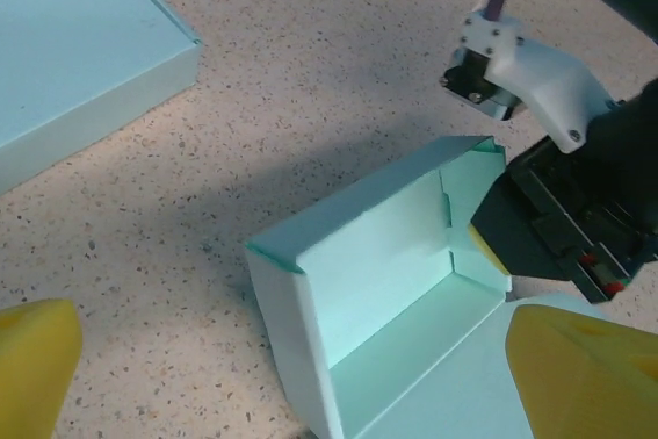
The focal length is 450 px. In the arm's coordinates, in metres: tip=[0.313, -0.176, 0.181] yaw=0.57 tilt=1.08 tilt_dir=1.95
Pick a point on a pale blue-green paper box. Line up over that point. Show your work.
Pale blue-green paper box: at (381, 296)
Where the gripper would land: (184, 397)
Error right in the picture ≈ 0.108 m
Error up in the picture ≈ 0.057 m
Picture right, in the arm's axes = (cos(yaw), sin(yaw)) = (cos(0.57), sin(0.57)) = (0.842, 0.540)
Picture up, in the arm's axes = (-sin(yaw), cos(yaw)) = (-0.540, 0.842)
Move = error right * picture right + error up * picture up = 0.108 * (0.842, 0.540) + 0.057 * (-0.540, 0.842) = (0.060, 0.106) m
Goal = tip + move = (0.313, -0.176) + (0.060, 0.106) = (0.373, -0.070) m
Distance to move = sqrt(0.060^2 + 0.106^2) = 0.122 m
Lined up before the move (within 0.02 m)? 0.122 >= 0.02, so no
